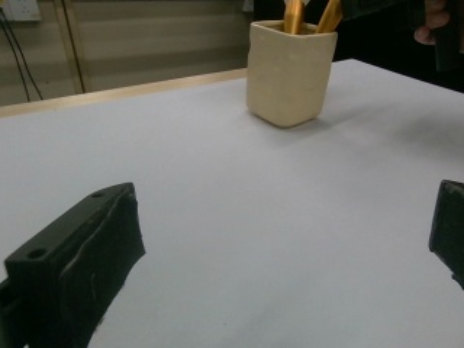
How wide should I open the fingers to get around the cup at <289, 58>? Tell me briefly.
Probably around 9.7 centimetres.
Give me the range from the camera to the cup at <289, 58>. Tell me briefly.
The depth is 33.2 centimetres.
